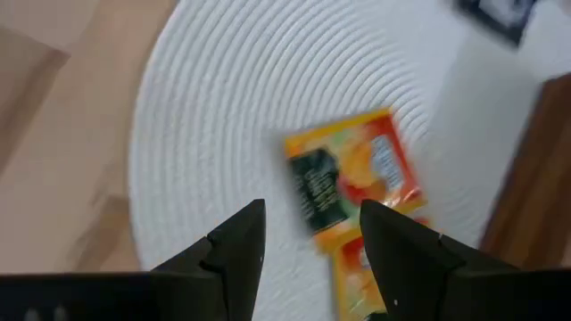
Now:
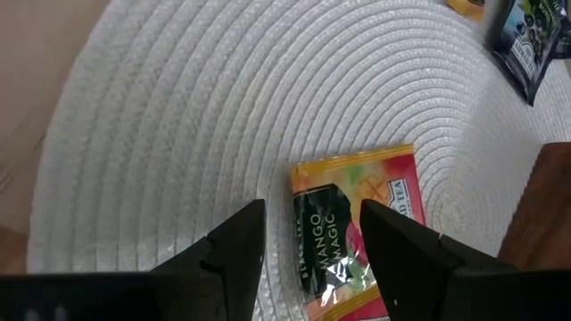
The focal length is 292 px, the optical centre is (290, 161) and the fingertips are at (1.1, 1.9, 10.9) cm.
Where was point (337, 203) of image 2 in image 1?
[326, 161]
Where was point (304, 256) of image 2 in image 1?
[304, 203]
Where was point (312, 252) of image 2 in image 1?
[310, 199]
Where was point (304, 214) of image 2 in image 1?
[300, 172]
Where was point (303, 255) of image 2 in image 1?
[303, 202]
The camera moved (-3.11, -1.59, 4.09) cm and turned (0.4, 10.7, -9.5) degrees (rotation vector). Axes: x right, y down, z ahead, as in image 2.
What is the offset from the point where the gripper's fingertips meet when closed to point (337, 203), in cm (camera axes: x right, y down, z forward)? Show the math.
Same point in image 1: (326, 161)
Lens distortion: small
With the camera's turn undone = (326, 161) rotated by (-0.4, -10.7, 9.5) degrees = (271, 164)
Parallax in x = 271 − 337 = -66 px
Pixels from centre = 271 − 290 = -19 px
Depth = (focal length × move right − pixels from centre × move ahead) ÷ parallax = (292 × (-3.11) − (-19) × 4.09) ÷ (-66) = (-908.12 − (-77.71)) ÷ (-66) = -830.41 ÷ (-66) = 12.6 cm
Right of the camera = (x − centre x) × depth ÷ focal length = (337 − 290) × 12.6 ÷ 292 = 2.0 cm
Down from the camera = (y − centre y) × depth ÷ focal length = (203 − 161) × 12.6 ÷ 292 = 1.8 cm
From the fingertips = (right, down, depth) − fingertips = (2.0, 1.8, 12.6) − (1.1, 1.9, 10.9) = (0.9, -0.1, 1.7) cm
Would closing now pinch that exact spot? no
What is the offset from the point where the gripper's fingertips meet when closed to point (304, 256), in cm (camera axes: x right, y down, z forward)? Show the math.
Same point in image 1: (304, 203)
Lens distortion: small
With the camera's turn undone = (304, 203) rotated by (-0.4, -10.7, 9.5) degrees = (242, 203)
Parallax in x = 242 − 304 = -62 px
Pixels from centre = 242 − 290 = -48 px
Depth = (focal length × move right − pixels from centre × move ahead) ÷ parallax = (292 × (-3.11) − (-48) × 4.09) ÷ (-62) = (-908.12 − (-196.32)) ÷ (-62) = -711.8 ÷ (-62) = 11.5 cm
Right of the camera = (x − centre x) × depth ÷ focal length = (304 − 290) × 11.5 ÷ 292 = 0.6 cm
Down from the camera = (y − centre y) × depth ÷ focal length = (256 − 161) × 11.5 ÷ 292 = 3.7 cm
From the fingertips = (right, down, depth) − fingertips = (0.6, 3.7, 11.5) − (1.1, 1.9, 10.9) = (-0.5, 1.8, 0.6) cm
Would closing now pinch that exact spot? no
